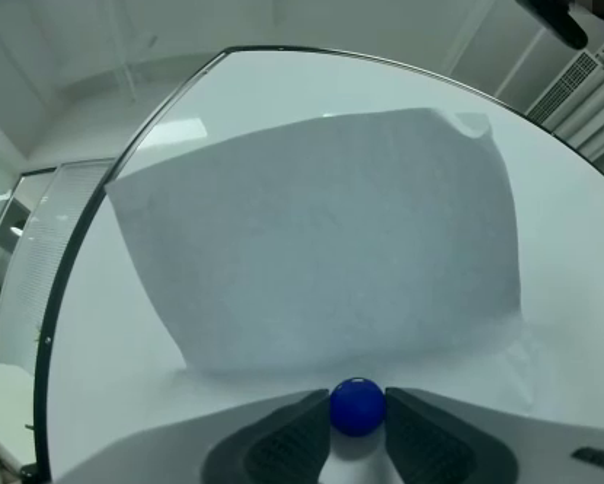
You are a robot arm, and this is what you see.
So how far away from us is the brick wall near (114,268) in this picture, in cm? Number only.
Not in this picture.

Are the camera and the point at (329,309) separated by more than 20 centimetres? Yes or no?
No.

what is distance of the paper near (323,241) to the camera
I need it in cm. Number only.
10.7

